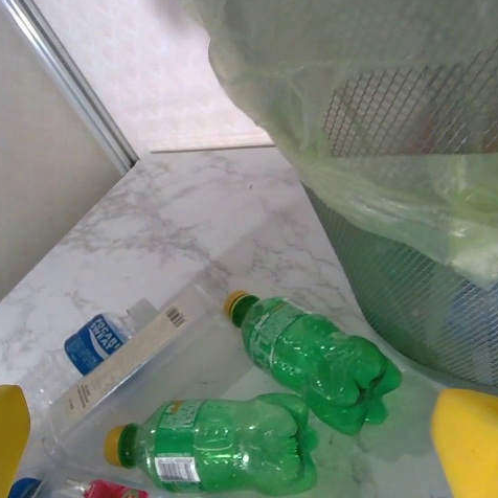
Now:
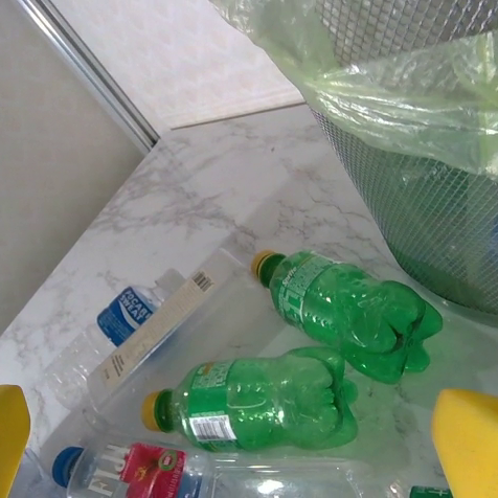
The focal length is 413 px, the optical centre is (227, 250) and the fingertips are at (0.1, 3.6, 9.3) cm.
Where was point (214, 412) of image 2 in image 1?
[181, 453]
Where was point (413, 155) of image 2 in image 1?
[389, 238]
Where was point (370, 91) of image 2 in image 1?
[357, 181]
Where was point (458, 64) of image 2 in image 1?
[435, 174]
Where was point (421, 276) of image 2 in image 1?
[384, 332]
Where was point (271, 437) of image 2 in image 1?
[234, 481]
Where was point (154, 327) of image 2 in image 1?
[123, 359]
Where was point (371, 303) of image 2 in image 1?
[338, 357]
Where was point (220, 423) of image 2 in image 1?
[185, 464]
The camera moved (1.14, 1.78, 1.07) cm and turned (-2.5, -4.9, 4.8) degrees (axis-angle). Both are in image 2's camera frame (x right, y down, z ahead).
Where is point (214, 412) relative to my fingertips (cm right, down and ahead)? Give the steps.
In image 1: (181, 453)
Lens distortion: small
With the camera's turn undone = (181, 453) rotated by (2.5, 4.9, -4.8) degrees = (233, 432)
Disparity in y = 432 − 412 = 20 px
Pixels from centre = 432 − 250 = 182 px
Depth = (focal length × move down − pixels from centre × move ahead) / disparity = (413 × 1.78 − 182 × 1.07) / 20 = (735.14 − 194.74) / 20 = 540.4 / 20 = 27.0 cm
Right of the camera = (x − centre x) × depth / focal length = (214 − 227) × 27.0 / 413 = -0.8 cm
Down from the camera = (y − centre y) × depth / focal length = (412 − 250) × 27.0 / 413 = 10.6 cm
Offset = (right, down, depth) − fingertips = (-0.8, 10.6, 27.0) − (0.1, 3.6, 9.3) = (-0.9, 7.0, 17.7) cm
Between the fingers? no
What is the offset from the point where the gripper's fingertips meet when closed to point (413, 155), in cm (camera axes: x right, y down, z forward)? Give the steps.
In image 1: (389, 238)
Lens distortion: small
With the camera's turn undone = (389, 238) rotated by (2.5, 4.9, -4.8) degrees = (429, 204)
Disparity in y = 204 − 155 = 49 px
Pixels from centre = 204 − 250 = -46 px
Depth = (focal length × move down − pixels from centre × move ahead) / disparity = (413 × 1.78 − (-46) × 1.07) / 49 = (735.14 − (-49.22)) / 49 = 784.36 / 49 = 16.0 cm
Right of the camera = (x − centre x) × depth / focal length = (413 − 227) × 16.0 / 413 = 7.2 cm
Down from the camera = (y − centre y) × depth / focal length = (155 − 250) × 16.0 / 413 = -3.7 cm
Offset = (right, down, depth) − fingertips = (7.2, -3.7, 16.0) − (0.1, 3.6, 9.3) = (7.1, -7.3, 6.7) cm
Between the fingers? no
